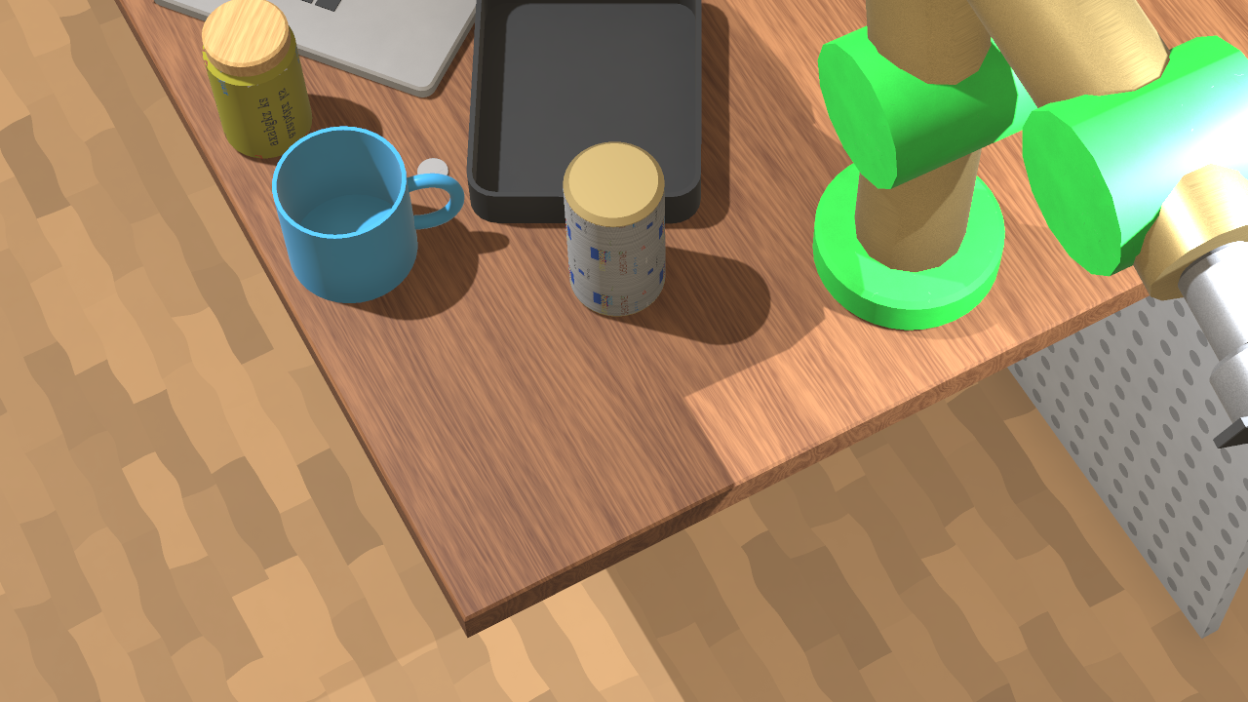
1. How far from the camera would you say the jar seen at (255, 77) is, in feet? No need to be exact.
6ft
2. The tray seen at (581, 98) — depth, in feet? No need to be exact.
6ft
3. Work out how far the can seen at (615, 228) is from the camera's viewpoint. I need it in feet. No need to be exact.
5ft
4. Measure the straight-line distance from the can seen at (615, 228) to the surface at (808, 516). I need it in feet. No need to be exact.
3ft
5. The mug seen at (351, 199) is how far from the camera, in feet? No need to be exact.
6ft
